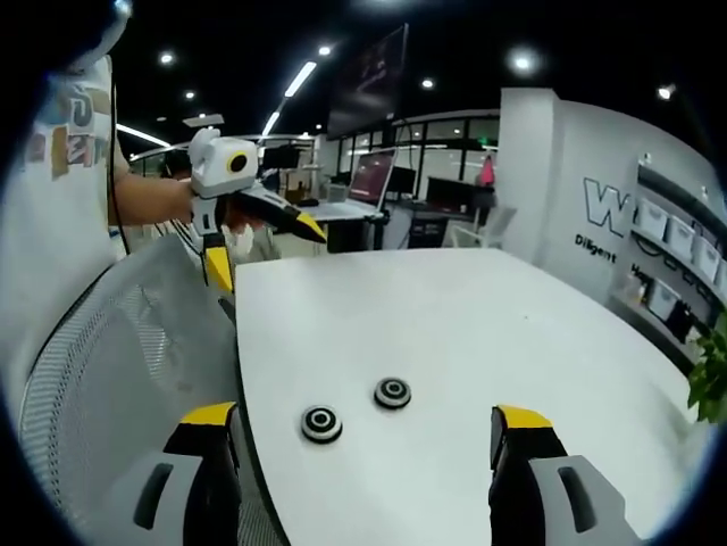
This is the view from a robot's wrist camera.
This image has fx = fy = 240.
What distance is the spot at (327, 357) from the camera at? [mm] Answer in a sentence.

Its depth is about 325 mm.

What distance is the spot at (348, 390) from the camera at? [mm] Answer in a sentence.

Its depth is about 276 mm.

What distance is the spot at (449, 295) from the camera at? [mm] Answer in a sentence.

Its depth is about 547 mm.

What distance is the spot at (289, 109) from the camera at? [mm] Answer in a sentence.

Its depth is about 3065 mm.

What distance is the spot at (461, 425) from the camera at? [mm] Answer in a sentence.

Its depth is about 237 mm.

